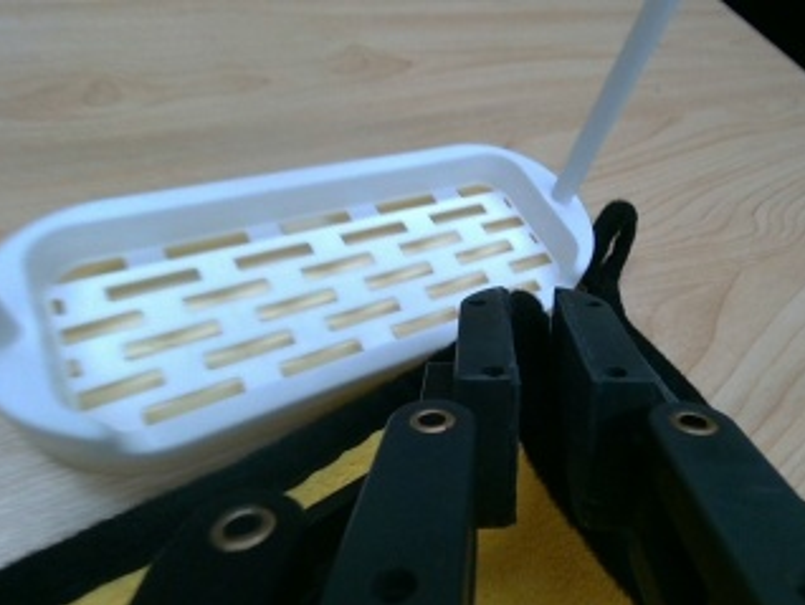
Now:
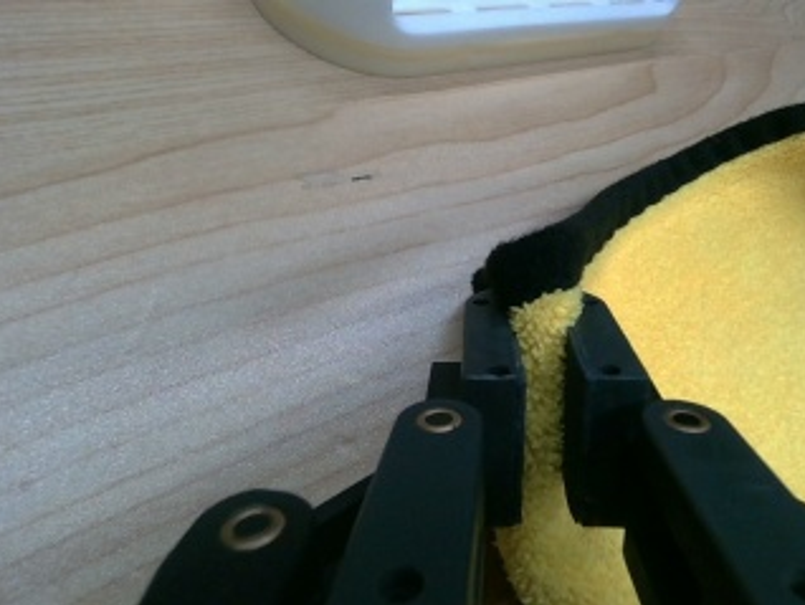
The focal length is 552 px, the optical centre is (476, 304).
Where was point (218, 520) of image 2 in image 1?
on the gripper
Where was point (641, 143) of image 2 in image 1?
hidden
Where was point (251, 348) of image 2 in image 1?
out of view
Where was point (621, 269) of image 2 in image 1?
out of view
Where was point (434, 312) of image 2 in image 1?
out of view
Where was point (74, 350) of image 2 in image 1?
out of view
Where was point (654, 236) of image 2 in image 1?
out of view
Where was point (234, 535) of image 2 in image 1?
on the gripper
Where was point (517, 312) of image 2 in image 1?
moved
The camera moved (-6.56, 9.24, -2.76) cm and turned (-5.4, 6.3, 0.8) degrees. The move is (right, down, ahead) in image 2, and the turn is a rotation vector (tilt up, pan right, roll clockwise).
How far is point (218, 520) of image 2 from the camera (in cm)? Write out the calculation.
Same point in image 1: it moves with the camera, so can't triangulate
Depth ≈ 5.7 cm
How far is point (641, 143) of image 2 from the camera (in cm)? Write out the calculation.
Same point in image 1: hidden, so can't triangulate
Depth ≈ 18.3 cm
